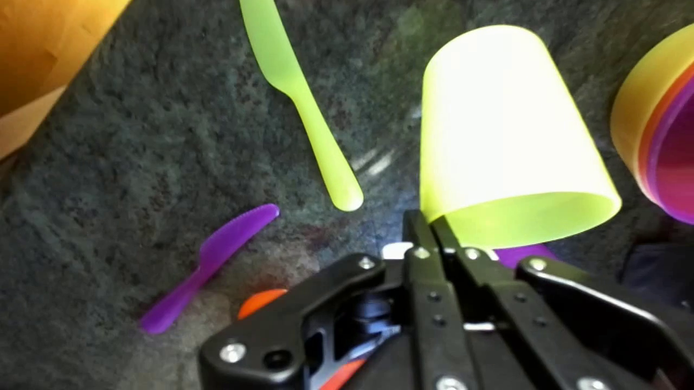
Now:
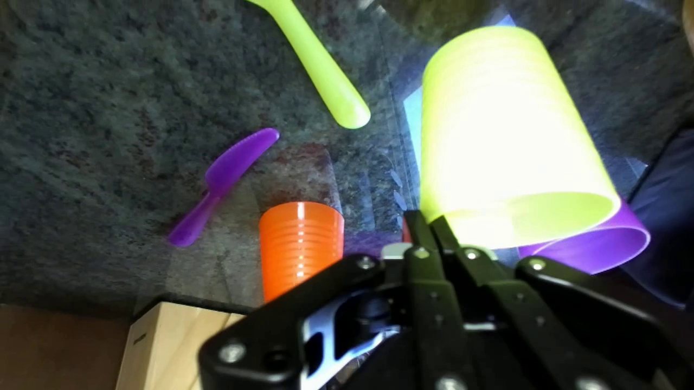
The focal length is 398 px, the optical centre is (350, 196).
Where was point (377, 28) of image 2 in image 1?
[375, 124]
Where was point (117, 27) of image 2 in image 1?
[168, 99]
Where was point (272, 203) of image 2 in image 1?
[257, 289]
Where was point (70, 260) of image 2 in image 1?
[24, 343]
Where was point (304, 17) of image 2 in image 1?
[319, 107]
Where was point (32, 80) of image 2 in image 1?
[78, 136]
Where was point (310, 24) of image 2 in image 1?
[322, 113]
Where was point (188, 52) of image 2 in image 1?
[219, 126]
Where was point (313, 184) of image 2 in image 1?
[301, 271]
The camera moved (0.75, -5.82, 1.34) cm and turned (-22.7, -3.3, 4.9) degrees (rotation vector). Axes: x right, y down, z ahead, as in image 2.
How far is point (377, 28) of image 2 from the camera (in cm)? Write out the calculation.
Same point in image 1: (375, 124)
Lens distortion: small
Without the rotation = (375, 124) rotated by (22.7, 3.3, -4.9) degrees = (390, -66)
Shift in y = -66 - 28 = -94 px
Pixels from centre = -66 - 196 = -262 px
Depth = (focal length · move down - pixels from centre · move ahead) / shift = (398 · (-5.82) - (-262) · 1.34) / (-94) = (-2316.36 - (-351.08)) / (-94) = -1965.28 / (-94) = 20.9 cm
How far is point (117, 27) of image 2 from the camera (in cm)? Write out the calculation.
Same point in image 1: (168, 99)
Lens distortion: small
Without the rotation = (168, 99) rotated by (22.7, 3.3, -4.9) degrees = (147, -72)
Shift in y = -72 - 27 = -99 px
Pixels from centre = -72 - 196 = -268 px
Depth = (focal length · move down - pixels from centre · move ahead) / shift = (398 · (-5.82) - (-268) · 1.34) / (-99) = (-2316.36 - (-359.12)) / (-99) = -1957.24 / (-99) = 19.8 cm
